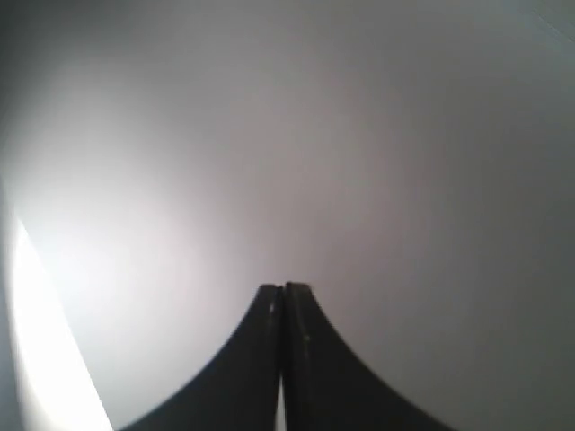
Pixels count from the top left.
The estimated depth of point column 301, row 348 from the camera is 8.3 centimetres.
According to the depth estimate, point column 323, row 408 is 6.4 centimetres from the camera.
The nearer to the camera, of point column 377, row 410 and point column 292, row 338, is point column 377, row 410.
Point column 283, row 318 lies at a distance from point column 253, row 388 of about 2.8 centimetres.
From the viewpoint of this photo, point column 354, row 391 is 6.9 centimetres away.
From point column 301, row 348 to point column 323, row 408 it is 1.9 centimetres.
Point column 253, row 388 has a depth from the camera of 7.0 centimetres.
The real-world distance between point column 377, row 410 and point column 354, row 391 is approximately 0.6 centimetres.
